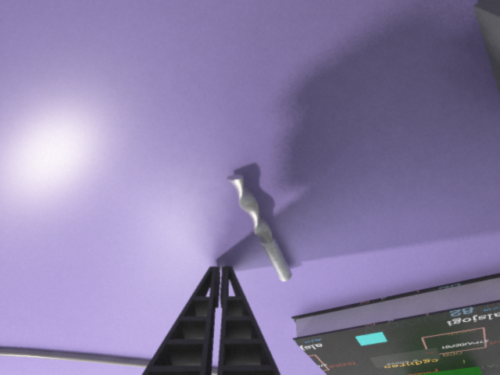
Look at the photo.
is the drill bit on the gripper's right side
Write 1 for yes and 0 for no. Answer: 1
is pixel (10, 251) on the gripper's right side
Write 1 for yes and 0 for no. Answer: 0
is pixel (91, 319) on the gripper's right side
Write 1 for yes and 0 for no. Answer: 0
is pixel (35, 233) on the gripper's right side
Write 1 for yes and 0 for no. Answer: 0
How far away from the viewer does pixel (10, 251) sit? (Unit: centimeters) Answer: 14.1
